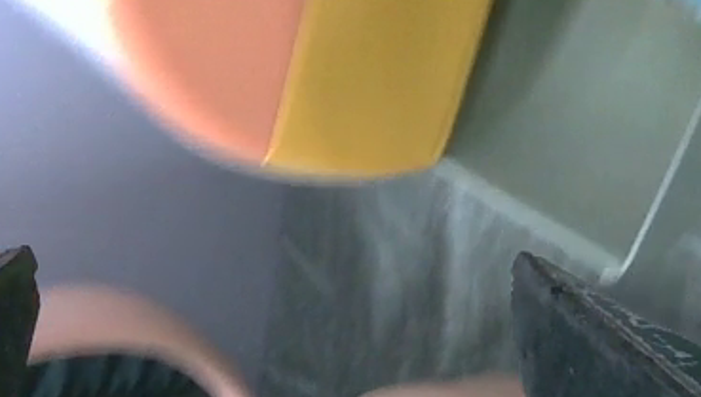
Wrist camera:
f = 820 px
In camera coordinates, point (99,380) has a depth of 14 inches.
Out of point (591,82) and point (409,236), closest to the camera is point (591,82).
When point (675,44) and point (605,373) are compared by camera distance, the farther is point (675,44).
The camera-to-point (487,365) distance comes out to 17 inches.
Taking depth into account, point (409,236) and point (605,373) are 14 inches apart.
